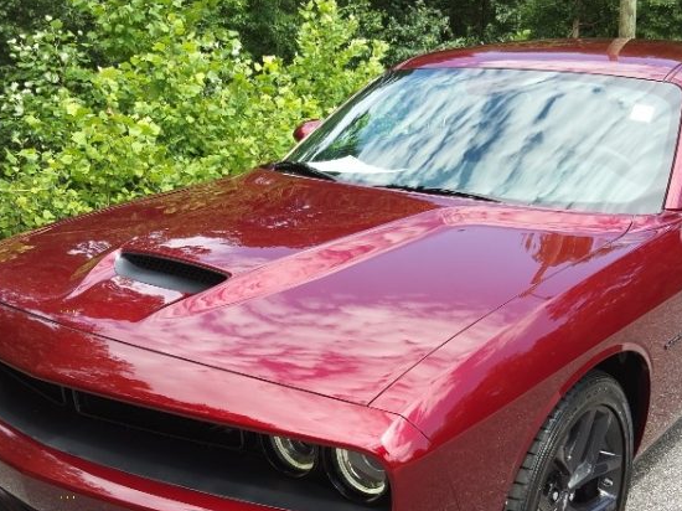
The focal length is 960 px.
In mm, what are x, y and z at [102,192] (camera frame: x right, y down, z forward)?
(-1555, -402, 6446)

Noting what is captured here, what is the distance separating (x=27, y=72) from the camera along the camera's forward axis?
7995 mm

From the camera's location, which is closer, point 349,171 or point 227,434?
point 227,434

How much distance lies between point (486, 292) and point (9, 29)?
66.3ft

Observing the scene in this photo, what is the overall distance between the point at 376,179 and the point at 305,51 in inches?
204

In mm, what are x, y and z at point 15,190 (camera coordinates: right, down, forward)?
(-2156, -423, 6592)

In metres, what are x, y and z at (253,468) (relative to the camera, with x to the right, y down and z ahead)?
(-0.19, 0.47, 2.12)

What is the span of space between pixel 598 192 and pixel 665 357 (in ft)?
1.90

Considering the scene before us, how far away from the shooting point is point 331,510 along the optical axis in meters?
1.97

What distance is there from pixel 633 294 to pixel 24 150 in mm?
5015

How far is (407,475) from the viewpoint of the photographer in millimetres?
1864

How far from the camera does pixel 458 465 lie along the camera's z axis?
1.99 meters

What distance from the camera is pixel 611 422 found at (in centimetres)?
259

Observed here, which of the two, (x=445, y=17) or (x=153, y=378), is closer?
(x=153, y=378)

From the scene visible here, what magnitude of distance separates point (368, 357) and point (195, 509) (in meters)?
0.49

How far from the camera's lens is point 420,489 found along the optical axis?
6.23 ft

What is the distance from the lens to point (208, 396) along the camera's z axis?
2018 mm

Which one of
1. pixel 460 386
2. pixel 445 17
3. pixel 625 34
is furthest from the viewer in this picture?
pixel 445 17

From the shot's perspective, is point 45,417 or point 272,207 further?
point 272,207

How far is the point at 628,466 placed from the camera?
2695mm

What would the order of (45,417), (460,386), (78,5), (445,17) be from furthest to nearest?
(445,17) → (78,5) → (45,417) → (460,386)

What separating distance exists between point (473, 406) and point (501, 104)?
5.64 ft

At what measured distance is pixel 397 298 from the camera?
2.37 metres
